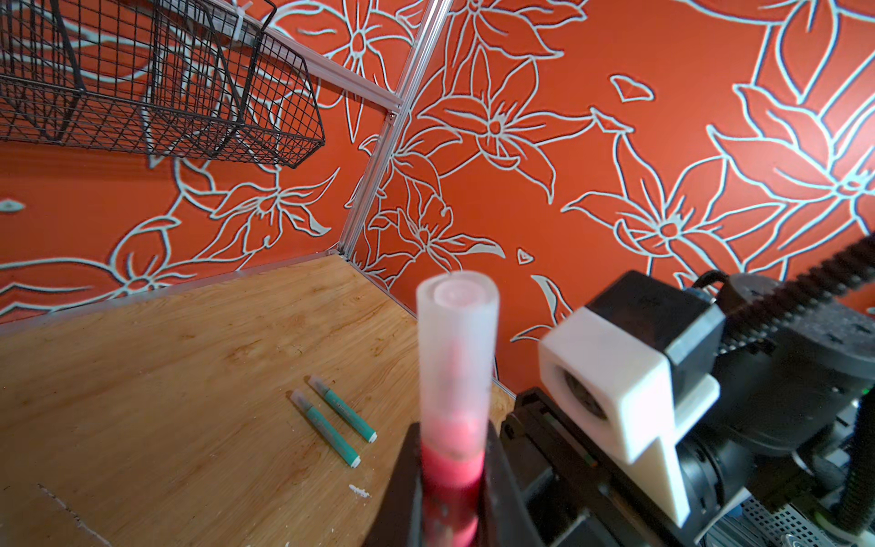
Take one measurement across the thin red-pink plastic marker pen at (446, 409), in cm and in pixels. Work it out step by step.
Physical size ≈ 1.6 cm
Opposite edges: (420, 409), (488, 409)
Size in the image = 488 − 420 = 68 px
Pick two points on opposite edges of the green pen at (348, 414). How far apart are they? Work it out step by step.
Physical size ≈ 13.6 cm
Opposite edges: (310, 377), (375, 440)
Size in the image = √((375 − 310)² + (440 − 377)²) = 91 px
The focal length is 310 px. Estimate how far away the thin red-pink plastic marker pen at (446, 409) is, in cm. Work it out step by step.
Depth = focal length × physical size ÷ size in the image = 310 × 1.6 ÷ 68 = 7.3 cm
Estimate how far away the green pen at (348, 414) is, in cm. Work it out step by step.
Depth = focal length × physical size ÷ size in the image = 310 × 13.6 ÷ 91 = 46.3 cm
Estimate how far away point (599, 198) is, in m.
0.641
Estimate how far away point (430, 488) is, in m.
0.078
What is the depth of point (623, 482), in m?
0.126
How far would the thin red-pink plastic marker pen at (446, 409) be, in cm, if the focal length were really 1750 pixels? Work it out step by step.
Depth = focal length × physical size ÷ size in the image = 1750 × 1.6 ÷ 68 = 41.2 cm
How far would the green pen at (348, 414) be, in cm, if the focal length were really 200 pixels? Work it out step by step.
Depth = focal length × physical size ÷ size in the image = 200 × 13.6 ÷ 91 = 29.9 cm
